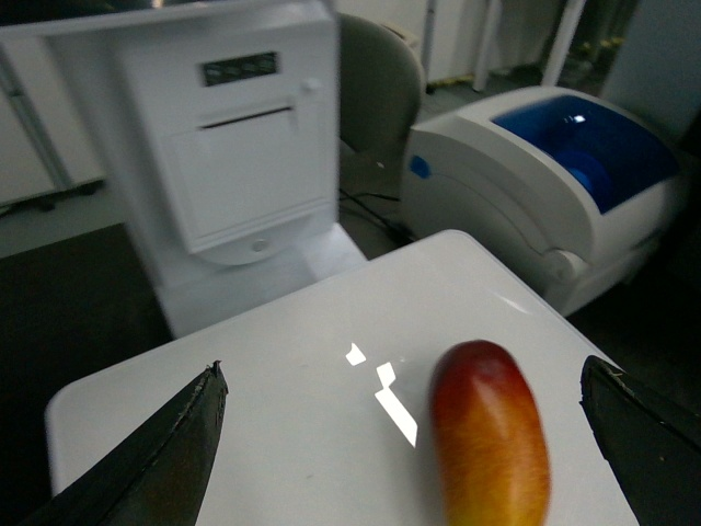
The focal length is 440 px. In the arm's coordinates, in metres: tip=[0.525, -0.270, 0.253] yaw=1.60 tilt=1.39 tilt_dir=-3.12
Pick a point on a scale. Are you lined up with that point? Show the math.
Scale: pixel (246, 164)
Going straight down, the gripper lands: below the image
Gap right in the image ≈ -0.084 m
Gap up in the image ≈ 0.221 m
Image right, in the arm's axes = (cos(yaw), sin(yaw)) = (cos(1.60), sin(1.60)) = (-0.029, 1.000)
Image up, in the arm's axes = (-sin(yaw), cos(yaw)) = (-1.000, -0.029)
Move = gap right · image right + gap up · image up = -0.084 · (-0.029, 1.000) + 0.221 · (-1.000, -0.029) = (-0.219, -0.090) m
Goal = tip + move = (0.525, -0.270) + (-0.219, -0.090) = (0.306, -0.360) m
Length of the move = √((-0.219)² + (-0.090)²) = 0.237 m
Lined up (within 0.02 m)? 0.237 ≥ 0.02, so no
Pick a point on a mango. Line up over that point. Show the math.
Mango: pixel (487, 438)
Going straight down, the gripper lands: below the image
Gap right in the image ≈ 0.060 m
Gap up in the image ≈ 0.051 m
Image right, in the arm's axes = (cos(yaw), sin(yaw)) = (cos(1.60), sin(1.60)) = (-0.029, 1.000)
Image up, in the arm's axes = (-sin(yaw), cos(yaw)) = (-1.000, -0.029)
Move = gap right · image right + gap up · image up = 0.060 · (-0.029, 1.000) + 0.051 · (-1.000, -0.029) = (-0.053, 0.059) m
Goal = tip + move = (0.525, -0.270) + (-0.053, 0.059) = (0.472, -0.211) m
Length of the move = √((-0.053)² + 0.059²) = 0.079 m
Lined up to begin with (within 0.02 m)? 0.079 ≥ 0.02, so no
